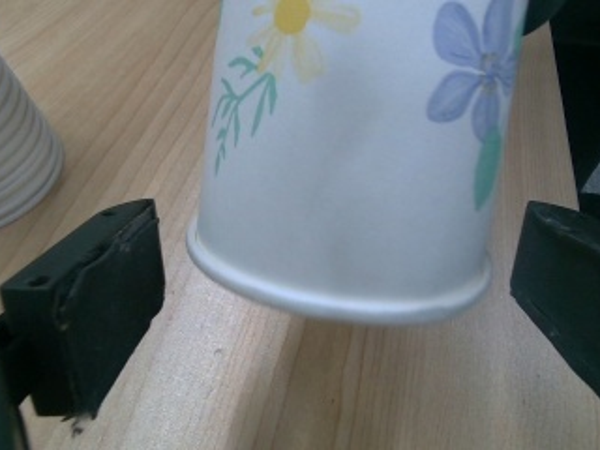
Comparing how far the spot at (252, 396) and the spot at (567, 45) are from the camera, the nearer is the spot at (252, 396).
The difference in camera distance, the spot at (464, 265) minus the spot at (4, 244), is -8.6 cm.
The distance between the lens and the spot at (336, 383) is 13.9 cm.
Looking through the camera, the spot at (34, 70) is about 23.6 cm away.
